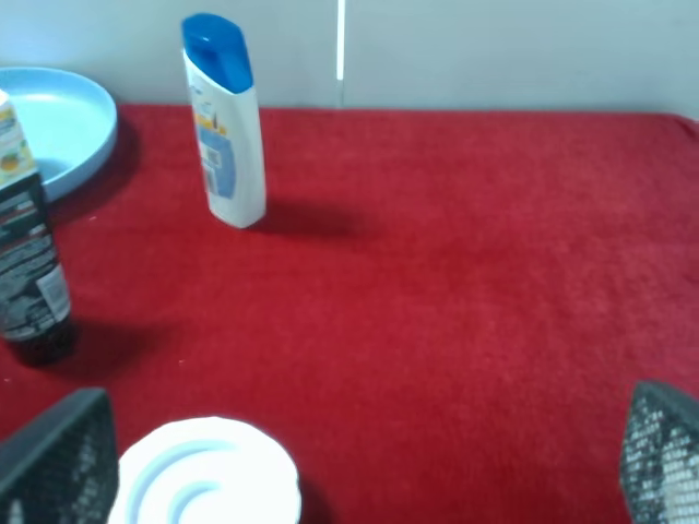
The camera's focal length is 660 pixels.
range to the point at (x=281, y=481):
356 millimeters
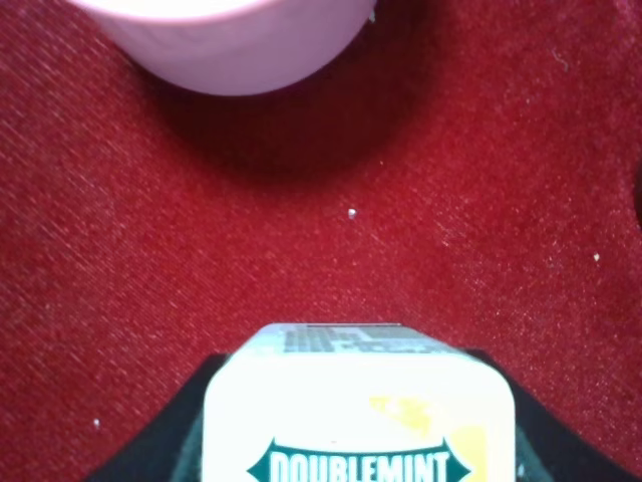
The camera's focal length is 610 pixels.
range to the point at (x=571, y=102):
160 millimeters
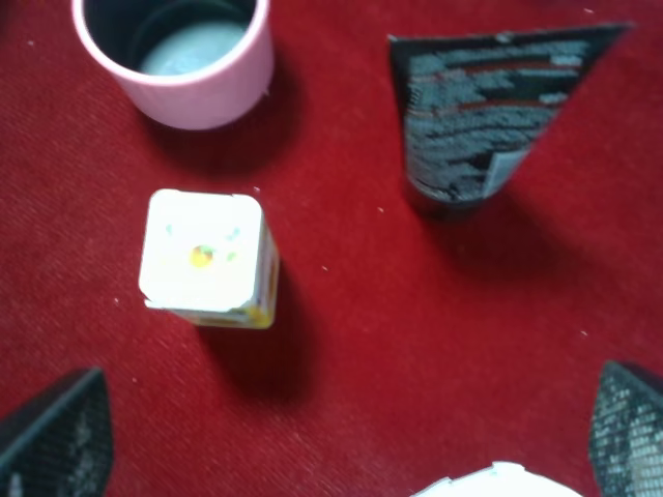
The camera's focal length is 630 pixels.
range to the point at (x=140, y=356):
298 millimeters
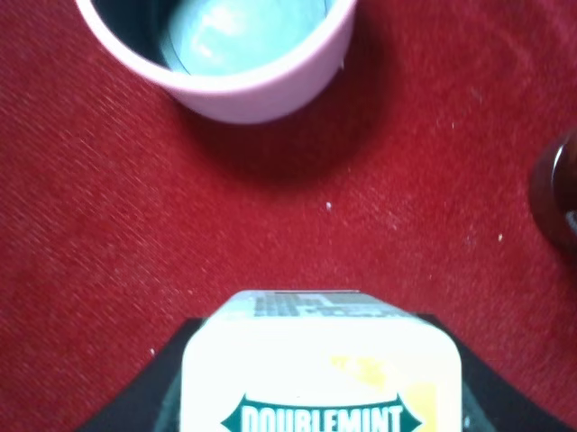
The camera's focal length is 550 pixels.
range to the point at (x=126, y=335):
210 millimeters
